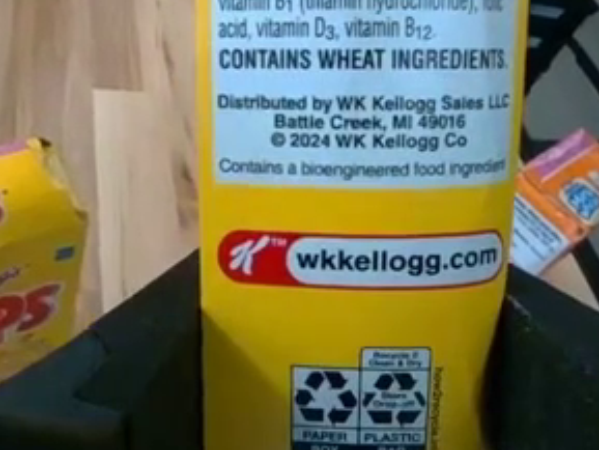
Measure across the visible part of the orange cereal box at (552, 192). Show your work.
Real span ≈ 4.0 cm
Opposite edges: (529, 164), (587, 234)
Span in the image = √((587 - 529)² + (234 - 164)²) = 91 px
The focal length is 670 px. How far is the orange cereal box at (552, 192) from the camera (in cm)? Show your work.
Distance = focal length × real span / span in the image = 670 × 4.0 / 91 = 29.5 cm
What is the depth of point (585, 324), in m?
0.076
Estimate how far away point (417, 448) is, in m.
0.083
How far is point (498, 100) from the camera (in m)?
0.079
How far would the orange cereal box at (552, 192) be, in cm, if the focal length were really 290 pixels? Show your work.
Distance = focal length × real span / span in the image = 290 × 4.0 / 91 = 12.7 cm
